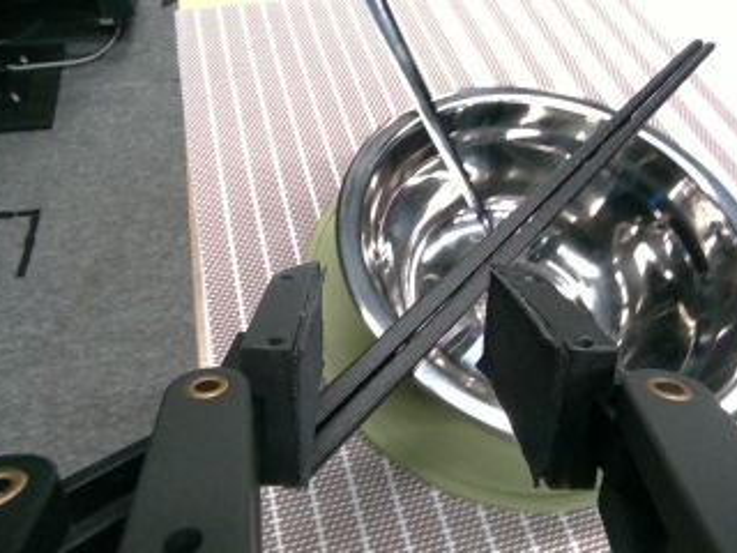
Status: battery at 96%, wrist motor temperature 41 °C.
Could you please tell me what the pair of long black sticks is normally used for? Picking up food
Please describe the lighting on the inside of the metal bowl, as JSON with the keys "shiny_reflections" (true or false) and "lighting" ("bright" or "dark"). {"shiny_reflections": true, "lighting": "bright"}
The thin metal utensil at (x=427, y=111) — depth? ~17.9 cm
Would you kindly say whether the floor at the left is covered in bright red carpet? No, the floor at the left is grey.
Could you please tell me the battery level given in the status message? The battery level is 96%.
